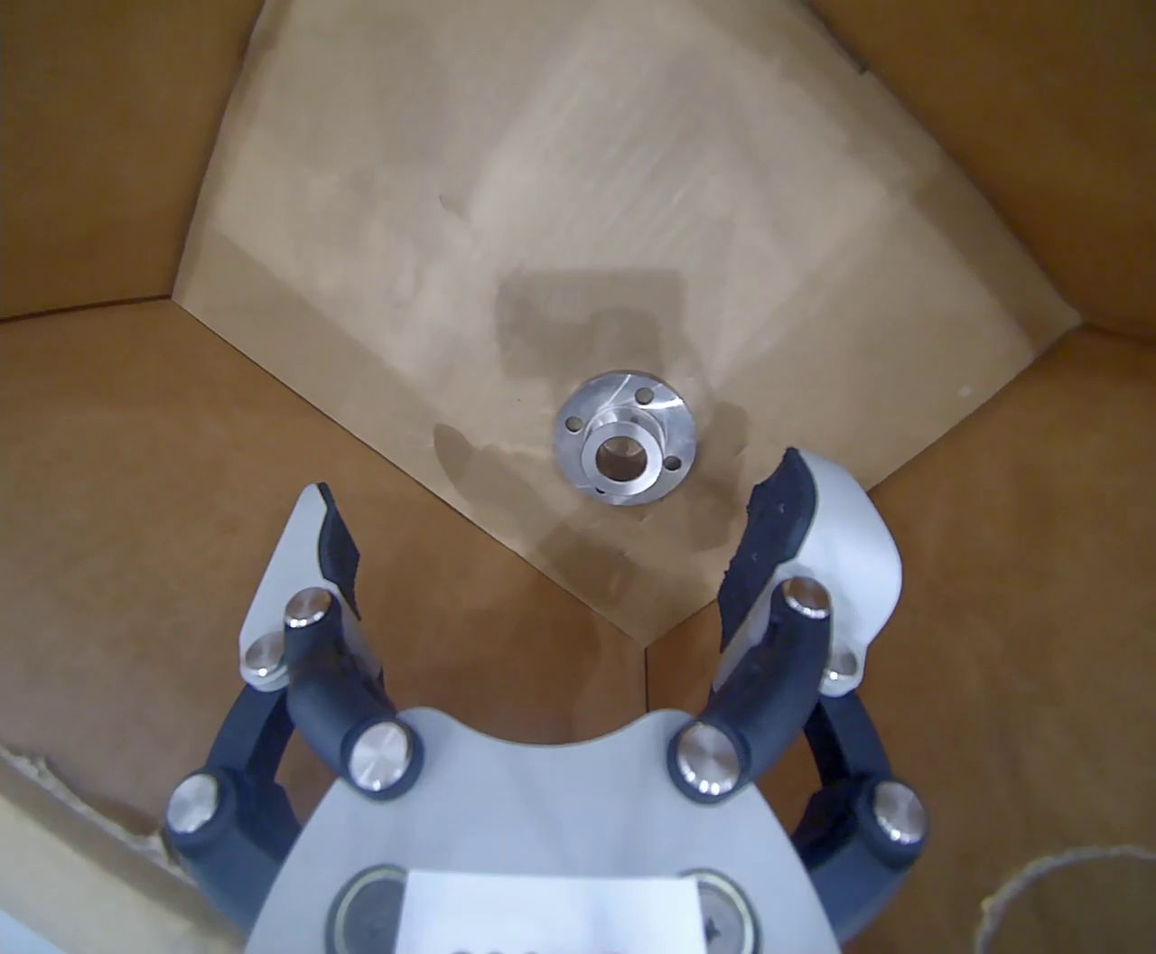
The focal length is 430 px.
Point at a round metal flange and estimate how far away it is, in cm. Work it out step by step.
Pixel: (624, 432)
Opposite edges: (576, 390), (674, 488)
Span in pixels = sqrt((674 - 576)**2 + (488 - 390)**2) = 139 px
Physical span ~ 5.6 cm
Distance = focal length * physical span / span in pixels = 430 * 5.6 / 139 = 17.3 cm
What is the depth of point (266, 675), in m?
0.076
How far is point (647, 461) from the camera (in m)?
0.167
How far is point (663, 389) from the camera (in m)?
0.164
